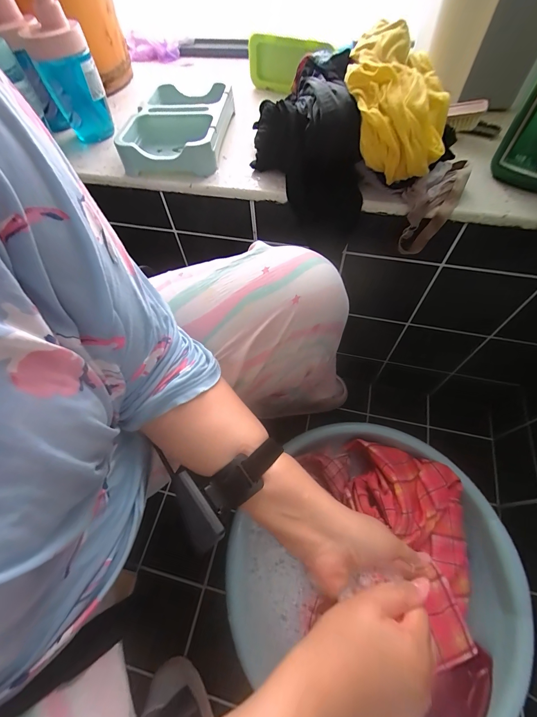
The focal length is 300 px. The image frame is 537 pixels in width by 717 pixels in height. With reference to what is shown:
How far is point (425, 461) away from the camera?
1.795ft

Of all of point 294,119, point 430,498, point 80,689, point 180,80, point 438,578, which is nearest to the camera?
point 80,689

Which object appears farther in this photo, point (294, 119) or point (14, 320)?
point (294, 119)

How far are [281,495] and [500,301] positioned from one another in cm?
47.1

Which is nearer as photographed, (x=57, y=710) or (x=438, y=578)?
(x=57, y=710)

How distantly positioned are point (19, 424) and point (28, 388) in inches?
0.72

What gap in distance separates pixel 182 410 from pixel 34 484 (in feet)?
0.413

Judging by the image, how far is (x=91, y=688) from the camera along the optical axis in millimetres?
266

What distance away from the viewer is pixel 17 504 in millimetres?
159

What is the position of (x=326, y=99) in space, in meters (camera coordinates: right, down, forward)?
(0.069, -0.309, 0.360)

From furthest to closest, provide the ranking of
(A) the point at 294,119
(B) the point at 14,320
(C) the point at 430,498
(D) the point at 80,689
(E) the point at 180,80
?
(E) the point at 180,80
(C) the point at 430,498
(A) the point at 294,119
(D) the point at 80,689
(B) the point at 14,320

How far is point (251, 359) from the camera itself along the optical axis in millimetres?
338

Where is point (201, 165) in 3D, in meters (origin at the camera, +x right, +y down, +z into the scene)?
(-0.096, -0.277, 0.434)

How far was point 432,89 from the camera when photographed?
356 millimetres

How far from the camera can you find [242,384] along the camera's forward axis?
35.8 centimetres

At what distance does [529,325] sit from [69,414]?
2.169 feet

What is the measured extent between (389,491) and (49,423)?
1.604 feet

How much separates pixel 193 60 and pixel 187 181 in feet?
1.619

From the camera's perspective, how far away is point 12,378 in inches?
5.91

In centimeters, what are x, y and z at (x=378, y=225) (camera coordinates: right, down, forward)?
(15.5, -18.7, 42.6)

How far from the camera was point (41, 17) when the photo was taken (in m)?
0.418

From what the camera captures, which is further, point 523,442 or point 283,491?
point 523,442

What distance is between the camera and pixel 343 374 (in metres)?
0.803
